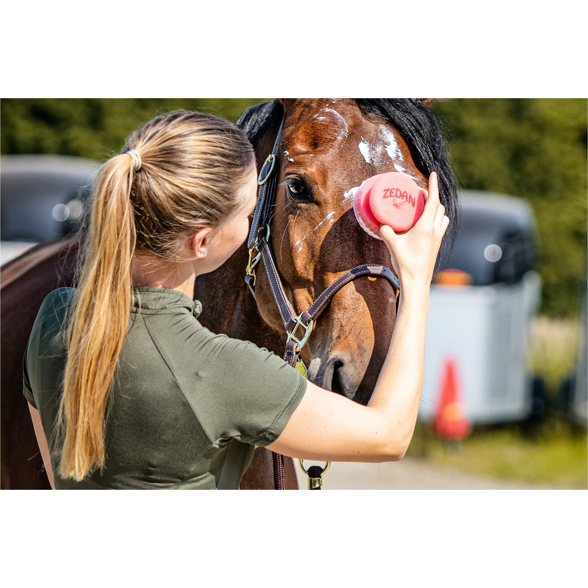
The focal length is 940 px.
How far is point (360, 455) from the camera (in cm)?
139.1
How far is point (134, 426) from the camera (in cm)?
138.2
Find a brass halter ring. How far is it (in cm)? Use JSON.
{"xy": [304, 337], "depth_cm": 160.8}
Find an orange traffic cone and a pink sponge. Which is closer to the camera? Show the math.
Orange traffic cone: pixel (451, 406), depth: about 491.3 cm
Pink sponge: pixel (388, 203), depth: about 150.7 cm
Comparison: 150.7 < 491.3
Answer: pink sponge
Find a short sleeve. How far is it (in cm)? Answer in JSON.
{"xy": [232, 384], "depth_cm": 134.7}
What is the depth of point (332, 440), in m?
1.372
